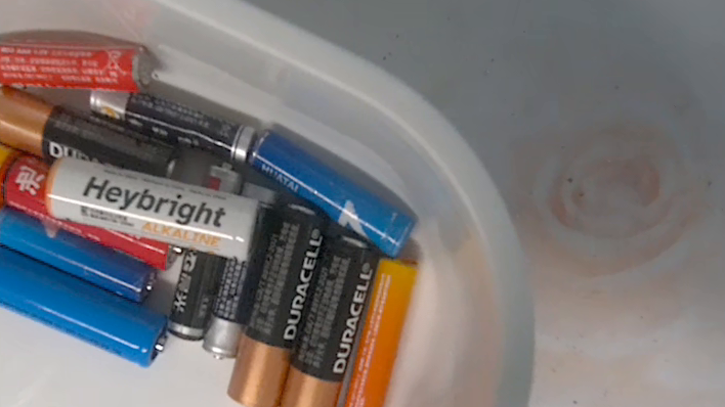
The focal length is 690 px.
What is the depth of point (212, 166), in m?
0.177
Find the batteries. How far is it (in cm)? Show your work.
Location: (155, 231)
Edge pixels: (47, 184), (253, 230)
Apparent span = √((253 - 47)² + (230 - 184)²) = 211 px
Real span ≈ 4.9 cm
Distance = focal length · real span / apparent span = 690 · 4.9 / 211 = 16.0 cm
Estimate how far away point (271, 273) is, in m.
0.173
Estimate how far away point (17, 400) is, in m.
0.195
